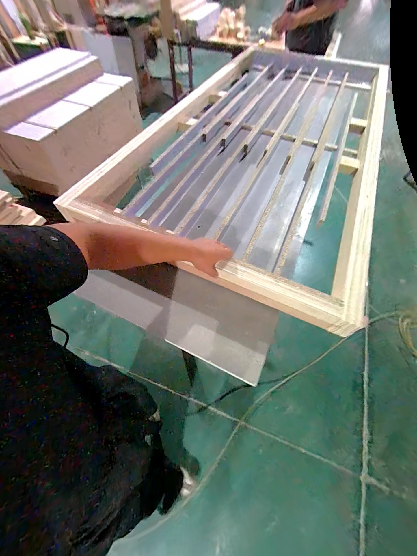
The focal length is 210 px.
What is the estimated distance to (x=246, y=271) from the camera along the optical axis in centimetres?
59.0

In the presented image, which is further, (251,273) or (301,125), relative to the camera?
(301,125)

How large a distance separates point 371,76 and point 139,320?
2096 mm

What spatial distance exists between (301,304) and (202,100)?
1.226 m

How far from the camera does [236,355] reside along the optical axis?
1.890 ft

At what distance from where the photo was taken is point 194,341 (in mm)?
598

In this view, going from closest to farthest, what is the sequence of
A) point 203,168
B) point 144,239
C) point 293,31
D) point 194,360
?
point 144,239 < point 194,360 < point 203,168 < point 293,31

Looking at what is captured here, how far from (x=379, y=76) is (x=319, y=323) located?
171.3 centimetres

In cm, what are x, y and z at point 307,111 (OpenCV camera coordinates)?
(59.9, -101.0, 126.8)

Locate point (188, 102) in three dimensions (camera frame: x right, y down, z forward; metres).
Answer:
(-0.106, -0.931, 1.103)

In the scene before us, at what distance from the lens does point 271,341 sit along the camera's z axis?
57.6 centimetres

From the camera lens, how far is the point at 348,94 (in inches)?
49.42

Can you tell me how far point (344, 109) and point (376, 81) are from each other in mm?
319

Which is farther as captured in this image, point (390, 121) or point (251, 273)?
point (390, 121)

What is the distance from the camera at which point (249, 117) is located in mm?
1178

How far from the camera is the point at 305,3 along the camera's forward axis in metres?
1.426

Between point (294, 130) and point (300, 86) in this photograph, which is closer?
point (294, 130)

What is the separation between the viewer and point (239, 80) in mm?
1368

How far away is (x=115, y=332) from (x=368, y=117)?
1.606m

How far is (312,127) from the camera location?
47.83 inches

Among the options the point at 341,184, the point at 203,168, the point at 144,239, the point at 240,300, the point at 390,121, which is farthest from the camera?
the point at 390,121

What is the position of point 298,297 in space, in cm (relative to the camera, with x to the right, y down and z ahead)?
(24.1, 5.2, 56.0)

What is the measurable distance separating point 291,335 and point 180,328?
311 mm
